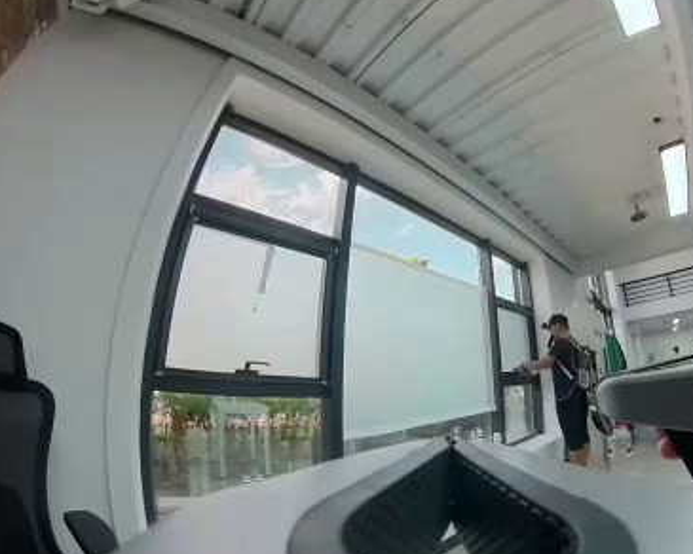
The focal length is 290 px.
[request] Which is farther from the spot the photo was taken from, point (223, 477) or point (494, 279)?
[reply] point (494, 279)
[request] distance from camera to point (488, 401) (metres)? Round it.
[reply] 2.2 metres
[request] Depth to point (644, 306), please. Give it in metres. Round it.
[reply] 4.3 metres
[request] How far is point (238, 391) from me, looking through this camera (metres)? Round it.
[reply] 1.3 metres
[request] How much further from the camera does point (449, 203) appear to be than point (187, 232) (metres)? Round it.
[reply] 0.9 metres
[request] Point (488, 401) from point (238, 391), distance (metres)? Round it.
[reply] 2.0 metres
[request] How far apart are point (223, 477) and point (187, 232) in real space, point to point (metres)? Round it.
[reply] 1.1 metres
